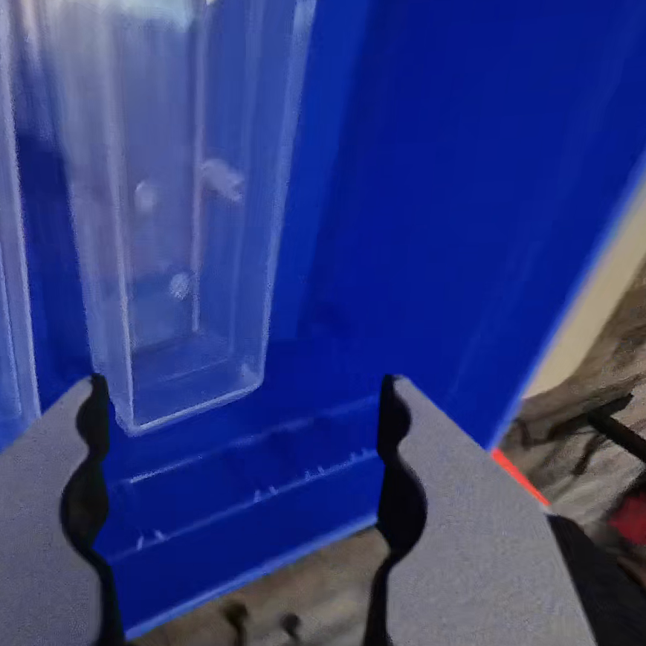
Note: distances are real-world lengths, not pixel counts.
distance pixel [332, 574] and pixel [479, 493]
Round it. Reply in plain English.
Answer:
Close to 217 centimetres.
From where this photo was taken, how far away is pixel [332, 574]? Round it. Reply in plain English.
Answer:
Roughly 207 centimetres from the viewpoint.
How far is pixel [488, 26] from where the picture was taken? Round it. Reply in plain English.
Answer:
Roughly 22 centimetres from the viewpoint.
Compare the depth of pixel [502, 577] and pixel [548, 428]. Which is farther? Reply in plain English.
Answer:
Looks like pixel [548, 428].
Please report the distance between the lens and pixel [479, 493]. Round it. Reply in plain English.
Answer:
Pixel [479, 493] sits about 10 centimetres away.
